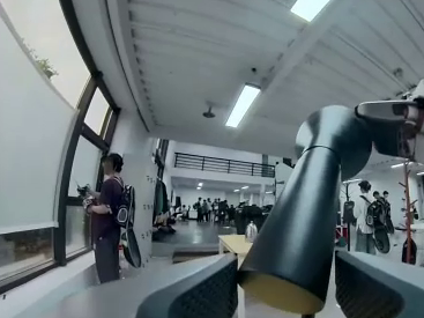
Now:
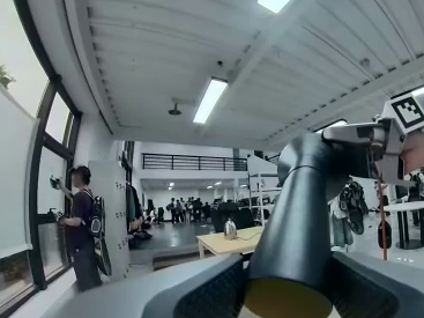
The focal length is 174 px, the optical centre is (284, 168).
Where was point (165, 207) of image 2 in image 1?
[192, 205]
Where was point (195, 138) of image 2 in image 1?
[227, 141]
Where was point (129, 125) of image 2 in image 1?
[165, 124]
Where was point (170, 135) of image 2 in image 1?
[203, 137]
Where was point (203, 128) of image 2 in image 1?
[235, 133]
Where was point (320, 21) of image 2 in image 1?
[352, 30]
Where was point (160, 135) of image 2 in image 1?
[193, 136]
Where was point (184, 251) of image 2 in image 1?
[204, 249]
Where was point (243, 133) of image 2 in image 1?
[273, 140]
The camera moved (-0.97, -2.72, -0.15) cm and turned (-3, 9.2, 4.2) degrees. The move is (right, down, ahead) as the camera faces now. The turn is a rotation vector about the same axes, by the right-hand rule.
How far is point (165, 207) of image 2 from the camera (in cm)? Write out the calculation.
In image 1: (192, 205)
Lens distortion: too large to triangulate
Depth ≈ 572.7 cm
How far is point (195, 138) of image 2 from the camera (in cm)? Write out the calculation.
In image 1: (227, 141)
Lens distortion: too large to triangulate
Depth ≈ 390.5 cm
